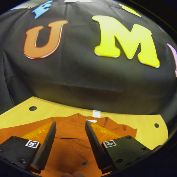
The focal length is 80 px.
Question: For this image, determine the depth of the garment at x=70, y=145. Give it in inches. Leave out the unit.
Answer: 8.7

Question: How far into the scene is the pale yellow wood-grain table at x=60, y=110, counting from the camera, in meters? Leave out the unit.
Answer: 0.448

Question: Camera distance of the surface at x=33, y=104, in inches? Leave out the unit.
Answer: 16.8

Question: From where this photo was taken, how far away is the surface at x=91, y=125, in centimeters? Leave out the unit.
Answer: 13.1

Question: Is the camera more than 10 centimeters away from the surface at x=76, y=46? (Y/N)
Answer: Y

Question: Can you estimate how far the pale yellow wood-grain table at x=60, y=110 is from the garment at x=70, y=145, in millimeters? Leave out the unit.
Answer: 269

